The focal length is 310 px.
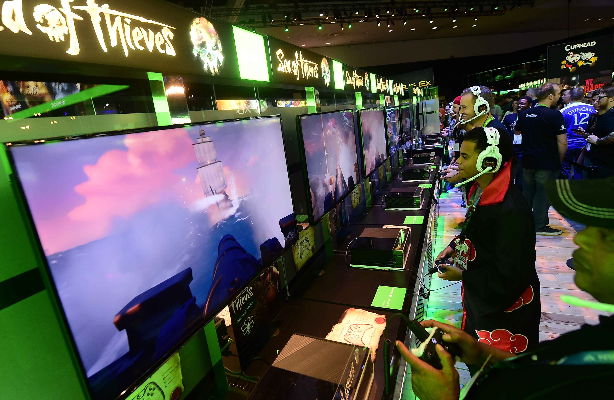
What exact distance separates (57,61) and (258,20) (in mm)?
11735

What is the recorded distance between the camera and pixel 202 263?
1180mm

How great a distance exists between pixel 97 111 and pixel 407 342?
5.57 feet

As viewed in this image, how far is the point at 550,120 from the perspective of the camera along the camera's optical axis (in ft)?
14.0

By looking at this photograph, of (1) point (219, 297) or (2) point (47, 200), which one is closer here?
(2) point (47, 200)

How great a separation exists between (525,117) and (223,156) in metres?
4.78

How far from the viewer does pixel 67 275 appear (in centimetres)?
72

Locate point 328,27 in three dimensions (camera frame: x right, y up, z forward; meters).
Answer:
(0.83, 6.98, 12.51)

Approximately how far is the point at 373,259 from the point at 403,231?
346 mm

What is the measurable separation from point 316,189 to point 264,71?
88cm

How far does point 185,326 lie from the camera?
109cm

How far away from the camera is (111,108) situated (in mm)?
1165

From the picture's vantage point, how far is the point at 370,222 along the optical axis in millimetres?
3083

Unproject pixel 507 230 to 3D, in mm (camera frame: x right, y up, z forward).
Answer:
(1061, -162, 1731)

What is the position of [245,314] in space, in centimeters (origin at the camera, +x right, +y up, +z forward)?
(-31, -56, 152)

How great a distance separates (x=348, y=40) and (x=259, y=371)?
16.5m

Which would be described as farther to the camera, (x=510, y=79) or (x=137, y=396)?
(x=510, y=79)

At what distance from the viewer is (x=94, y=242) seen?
0.79 meters

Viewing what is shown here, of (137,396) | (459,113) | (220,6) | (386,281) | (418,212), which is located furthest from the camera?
(220,6)

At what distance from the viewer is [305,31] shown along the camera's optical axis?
12.6m

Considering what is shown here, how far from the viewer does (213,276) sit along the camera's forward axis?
48.7 inches

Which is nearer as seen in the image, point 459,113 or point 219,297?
point 219,297

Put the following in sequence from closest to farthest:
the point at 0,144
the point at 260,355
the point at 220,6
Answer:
the point at 0,144 < the point at 260,355 < the point at 220,6
